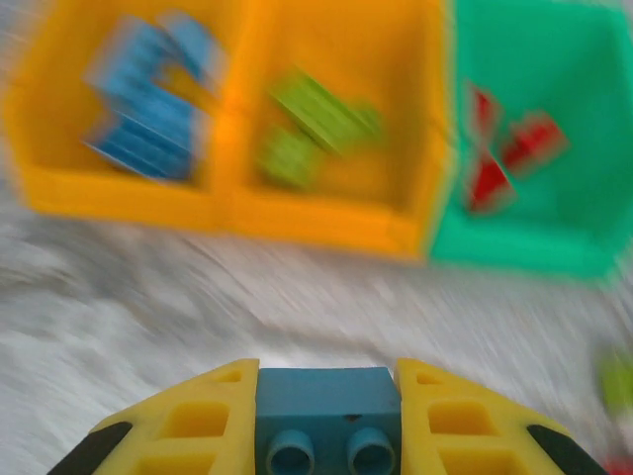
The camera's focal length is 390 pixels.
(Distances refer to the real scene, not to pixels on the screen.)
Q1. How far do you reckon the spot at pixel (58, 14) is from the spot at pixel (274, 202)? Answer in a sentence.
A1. I get 17 cm.

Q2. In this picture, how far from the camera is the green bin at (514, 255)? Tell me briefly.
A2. 23 cm from the camera.

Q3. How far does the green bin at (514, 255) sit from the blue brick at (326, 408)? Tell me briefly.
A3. About 21 cm, straight-line.

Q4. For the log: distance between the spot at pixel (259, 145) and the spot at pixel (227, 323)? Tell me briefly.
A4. Close to 12 cm.

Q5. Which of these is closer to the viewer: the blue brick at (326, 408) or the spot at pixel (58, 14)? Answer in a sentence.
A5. I'd say the blue brick at (326, 408).

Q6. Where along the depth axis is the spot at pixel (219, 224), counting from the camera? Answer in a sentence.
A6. It's about 23 cm away.

